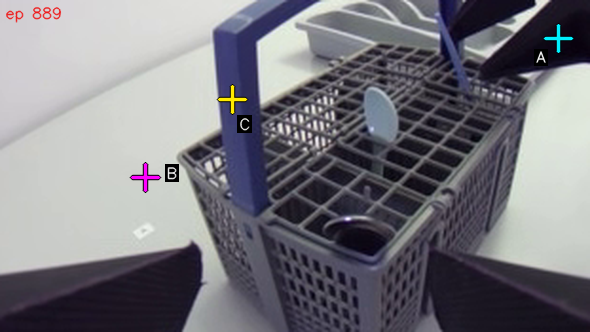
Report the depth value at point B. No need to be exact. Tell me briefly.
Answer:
Approximately 458 mm.
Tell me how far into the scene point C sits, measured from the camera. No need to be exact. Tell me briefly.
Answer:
Around 179 mm.
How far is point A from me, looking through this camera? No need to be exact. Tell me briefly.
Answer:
About 203 mm.
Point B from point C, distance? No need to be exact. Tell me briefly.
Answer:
Just about 315 mm.
